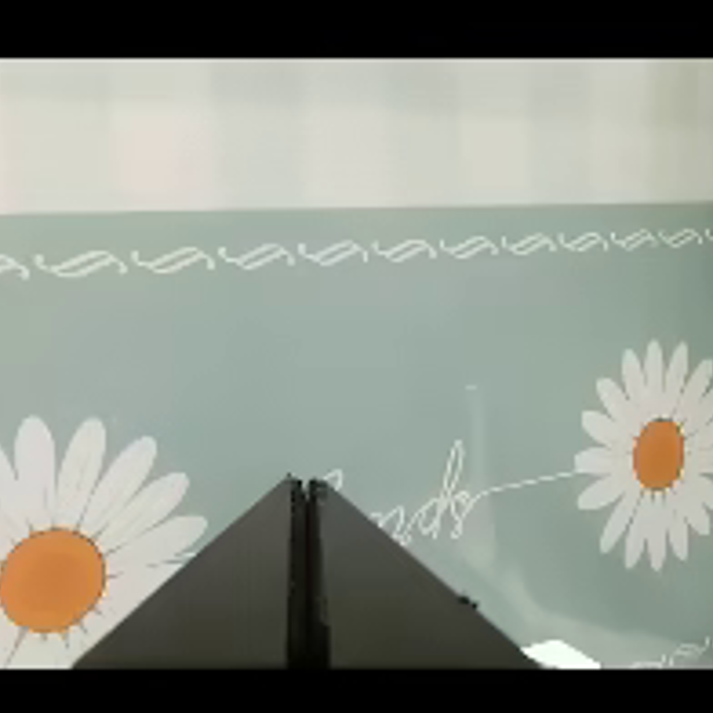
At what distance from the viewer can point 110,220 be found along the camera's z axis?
31.8 cm

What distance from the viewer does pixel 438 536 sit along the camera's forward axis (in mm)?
398

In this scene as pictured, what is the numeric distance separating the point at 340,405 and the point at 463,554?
0.098 m

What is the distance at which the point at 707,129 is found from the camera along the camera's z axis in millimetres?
475

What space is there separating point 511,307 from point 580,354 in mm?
50

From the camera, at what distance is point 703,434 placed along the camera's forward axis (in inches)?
19.09

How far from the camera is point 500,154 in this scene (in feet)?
1.333

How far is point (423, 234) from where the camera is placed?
0.387 meters

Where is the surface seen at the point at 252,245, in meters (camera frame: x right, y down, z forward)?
(-0.041, -0.044, 0.347)

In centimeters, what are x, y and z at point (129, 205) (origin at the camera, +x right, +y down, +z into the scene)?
(-8.4, -5.6, 32.1)

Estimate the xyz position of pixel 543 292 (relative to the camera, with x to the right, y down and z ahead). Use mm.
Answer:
(90, -30, 423)

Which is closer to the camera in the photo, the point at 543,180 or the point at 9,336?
the point at 9,336

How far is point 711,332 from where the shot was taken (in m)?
0.484

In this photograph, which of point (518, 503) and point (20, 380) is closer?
point (20, 380)

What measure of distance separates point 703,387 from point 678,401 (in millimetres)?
21

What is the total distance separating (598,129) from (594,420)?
0.144 metres

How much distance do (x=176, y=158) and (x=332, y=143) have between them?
6.8cm

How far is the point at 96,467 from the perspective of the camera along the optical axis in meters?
0.319

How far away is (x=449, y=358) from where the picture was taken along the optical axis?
0.397 metres

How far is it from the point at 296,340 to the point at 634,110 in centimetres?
22.0
